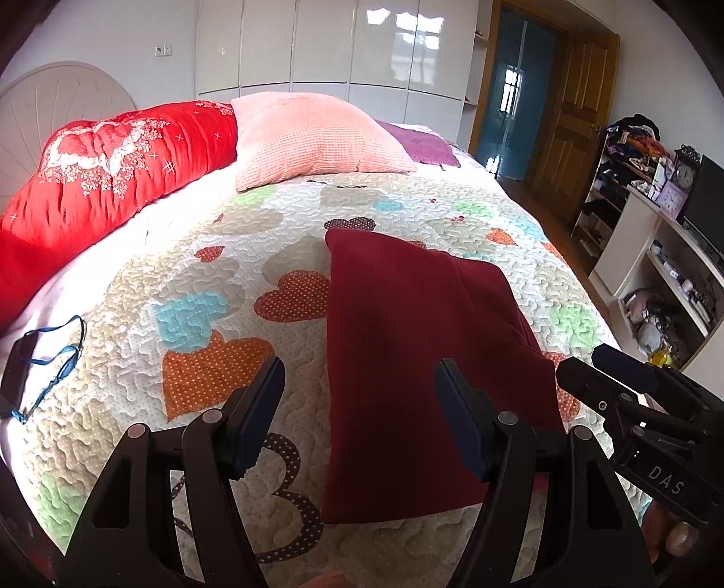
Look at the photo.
### Which is the more faraway one, the quilted bedspread at (217, 290) or the pink pillow at (312, 136)? Use a full sentence.
Comparing the pink pillow at (312, 136) and the quilted bedspread at (217, 290), the more distant object is the pink pillow.

### Tell me the distance from the viewpoint to the dark red garment at (407, 362). Use a full sentence.
From the lens, the dark red garment at (407, 362) is about 0.167m away.

### What's the additional depth of the spot at pixel (521, 201) compared with the spot at pixel (454, 103)? Use a full sentence.
Measured from the camera, the spot at pixel (521, 201) sits behind the spot at pixel (454, 103) by 0.585m.

